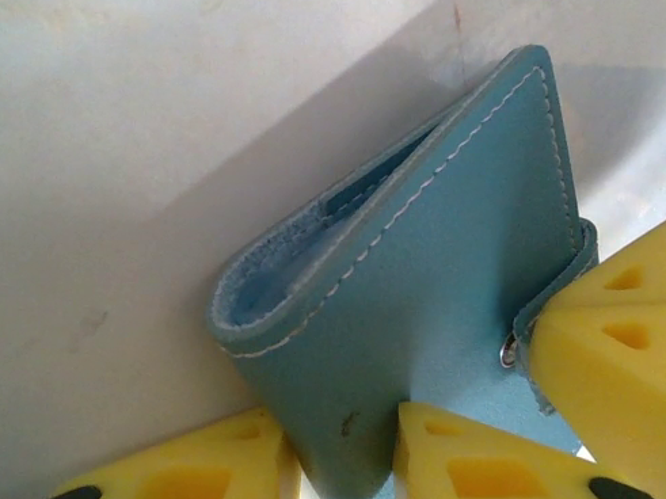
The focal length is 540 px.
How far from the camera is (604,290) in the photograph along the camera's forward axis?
0.09 m

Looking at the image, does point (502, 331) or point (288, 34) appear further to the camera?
point (502, 331)

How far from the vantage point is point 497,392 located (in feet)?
0.34

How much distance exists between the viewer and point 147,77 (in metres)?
0.06

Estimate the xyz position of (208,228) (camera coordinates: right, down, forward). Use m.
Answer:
(-0.017, -0.003, 0.073)

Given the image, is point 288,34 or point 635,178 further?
point 635,178

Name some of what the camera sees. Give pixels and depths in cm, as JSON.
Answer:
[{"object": "card holder", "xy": [442, 270], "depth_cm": 8.3}]

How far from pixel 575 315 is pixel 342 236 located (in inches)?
1.69

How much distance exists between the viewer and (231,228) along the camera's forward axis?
75 millimetres

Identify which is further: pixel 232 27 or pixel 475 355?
pixel 475 355

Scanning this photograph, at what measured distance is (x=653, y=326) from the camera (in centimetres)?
7.8

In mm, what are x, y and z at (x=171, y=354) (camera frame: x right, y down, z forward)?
(-22, 15, 75)

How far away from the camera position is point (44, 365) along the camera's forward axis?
0.210 feet

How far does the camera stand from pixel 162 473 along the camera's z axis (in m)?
0.07

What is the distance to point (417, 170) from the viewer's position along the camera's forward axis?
7.4 cm

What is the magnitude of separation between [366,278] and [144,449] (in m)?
0.04

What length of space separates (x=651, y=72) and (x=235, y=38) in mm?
129
